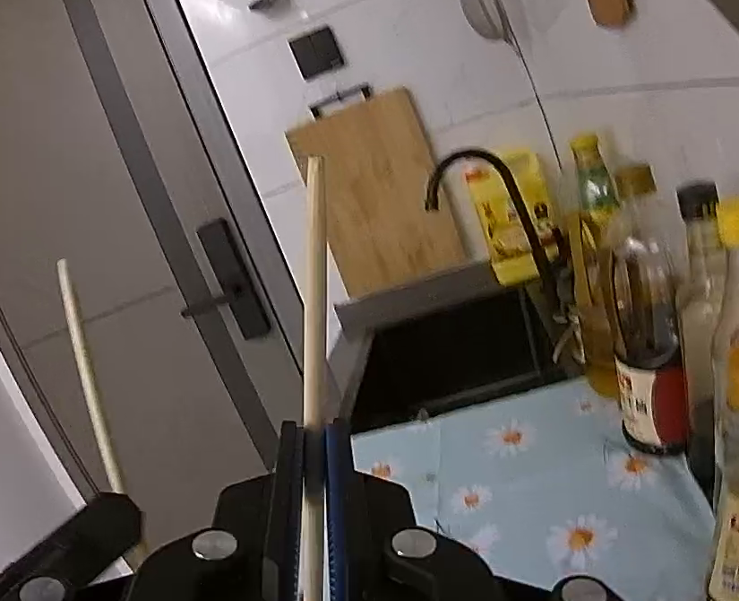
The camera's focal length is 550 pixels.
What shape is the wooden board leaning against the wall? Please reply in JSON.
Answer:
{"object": "wooden board", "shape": "rectangular"}
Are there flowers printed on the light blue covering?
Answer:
Yes, it has white daisies with orange centres printed on it.
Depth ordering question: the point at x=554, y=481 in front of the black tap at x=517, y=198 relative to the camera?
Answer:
yes
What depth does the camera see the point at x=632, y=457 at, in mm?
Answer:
around 466 millimeters
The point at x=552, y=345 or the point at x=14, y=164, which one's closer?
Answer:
the point at x=552, y=345
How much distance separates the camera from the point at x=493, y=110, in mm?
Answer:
around 1001 millimeters
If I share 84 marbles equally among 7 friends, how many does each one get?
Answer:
Each friend gets 12 marbles.
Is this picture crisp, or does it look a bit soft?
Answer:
It looks a bit soft, with fine details such as the label text blurred.
